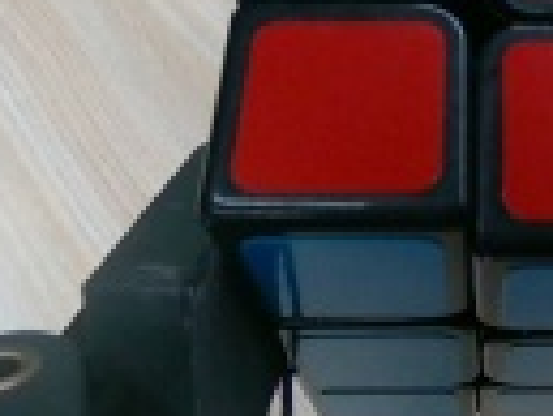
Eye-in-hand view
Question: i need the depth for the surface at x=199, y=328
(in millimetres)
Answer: 71 mm

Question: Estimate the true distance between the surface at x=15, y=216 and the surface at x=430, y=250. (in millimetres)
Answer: 205 mm

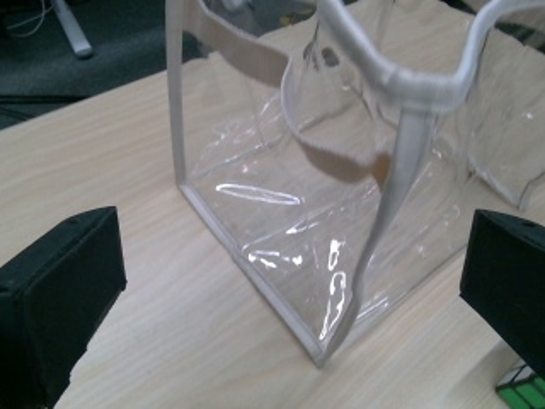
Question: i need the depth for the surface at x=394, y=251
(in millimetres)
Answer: 317 mm

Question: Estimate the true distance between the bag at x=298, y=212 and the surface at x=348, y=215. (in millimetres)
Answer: 44 mm

